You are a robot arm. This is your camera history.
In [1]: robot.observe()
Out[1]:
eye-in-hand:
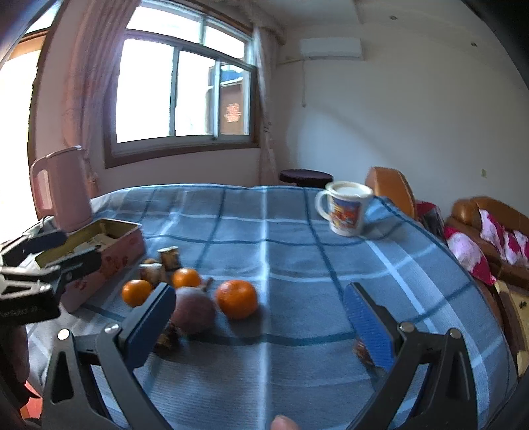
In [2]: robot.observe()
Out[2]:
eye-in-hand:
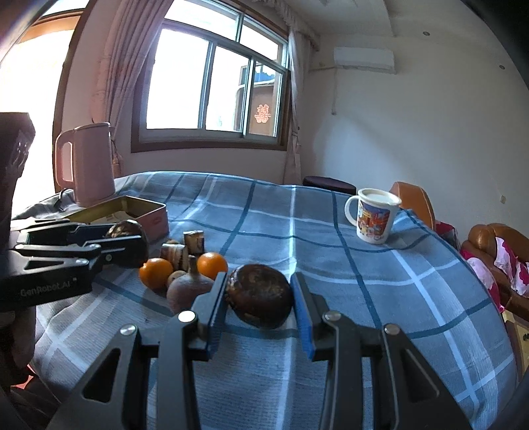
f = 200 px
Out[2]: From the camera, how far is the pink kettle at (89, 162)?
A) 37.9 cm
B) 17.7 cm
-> A
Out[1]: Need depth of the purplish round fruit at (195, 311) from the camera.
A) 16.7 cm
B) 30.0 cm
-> A
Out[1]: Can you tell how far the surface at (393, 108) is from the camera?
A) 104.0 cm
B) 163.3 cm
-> B
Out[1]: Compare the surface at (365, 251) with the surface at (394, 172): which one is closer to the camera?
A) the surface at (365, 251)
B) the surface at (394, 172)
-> A
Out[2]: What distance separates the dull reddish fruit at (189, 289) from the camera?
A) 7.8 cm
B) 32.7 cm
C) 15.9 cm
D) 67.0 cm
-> C
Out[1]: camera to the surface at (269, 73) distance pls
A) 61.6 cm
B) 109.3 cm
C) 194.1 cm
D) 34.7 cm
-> C
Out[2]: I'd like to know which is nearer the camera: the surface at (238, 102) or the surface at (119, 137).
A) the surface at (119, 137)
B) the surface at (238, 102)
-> A
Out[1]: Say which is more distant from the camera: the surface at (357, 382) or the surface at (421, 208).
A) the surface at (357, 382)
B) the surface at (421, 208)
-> B
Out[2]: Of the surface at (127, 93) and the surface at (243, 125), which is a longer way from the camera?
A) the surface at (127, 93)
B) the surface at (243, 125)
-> B
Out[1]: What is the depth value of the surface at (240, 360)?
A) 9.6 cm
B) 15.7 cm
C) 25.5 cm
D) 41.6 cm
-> B
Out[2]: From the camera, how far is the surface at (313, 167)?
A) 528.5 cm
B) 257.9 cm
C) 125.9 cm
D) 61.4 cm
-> B
